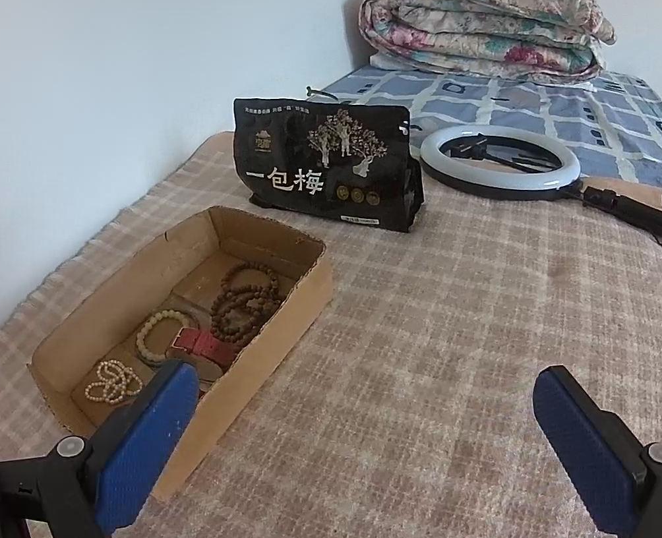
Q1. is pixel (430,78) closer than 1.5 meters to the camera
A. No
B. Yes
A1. B.

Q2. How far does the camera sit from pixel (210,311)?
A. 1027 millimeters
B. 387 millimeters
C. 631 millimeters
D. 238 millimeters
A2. B.

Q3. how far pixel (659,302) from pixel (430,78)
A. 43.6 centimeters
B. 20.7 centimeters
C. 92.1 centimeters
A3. C.

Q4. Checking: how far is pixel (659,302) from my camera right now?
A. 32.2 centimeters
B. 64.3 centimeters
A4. A.

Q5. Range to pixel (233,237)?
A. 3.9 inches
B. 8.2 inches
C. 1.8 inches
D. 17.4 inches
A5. D.

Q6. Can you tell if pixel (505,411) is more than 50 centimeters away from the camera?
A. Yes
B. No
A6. B.

